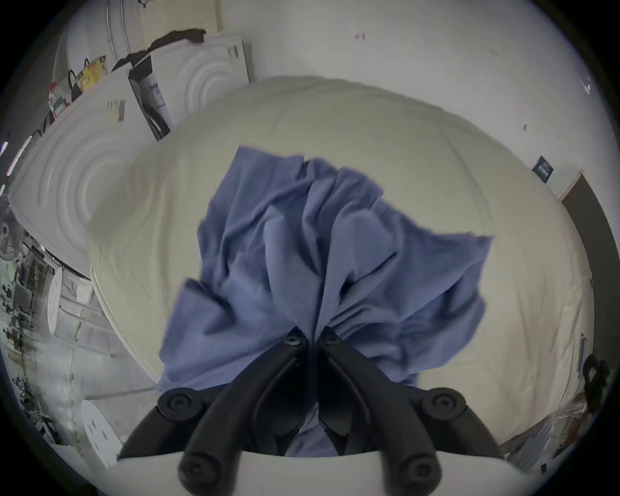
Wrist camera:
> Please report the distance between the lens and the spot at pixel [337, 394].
The depth is 0.067 m.
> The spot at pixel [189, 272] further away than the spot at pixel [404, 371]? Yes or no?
yes
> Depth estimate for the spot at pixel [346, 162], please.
0.246 m from the camera.
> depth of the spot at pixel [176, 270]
0.187 m.
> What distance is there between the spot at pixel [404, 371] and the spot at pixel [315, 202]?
Around 0.177 m.
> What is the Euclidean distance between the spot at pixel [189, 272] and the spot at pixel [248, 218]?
Looks like 0.096 m.
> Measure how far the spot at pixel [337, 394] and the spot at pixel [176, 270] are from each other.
Close to 0.218 m.
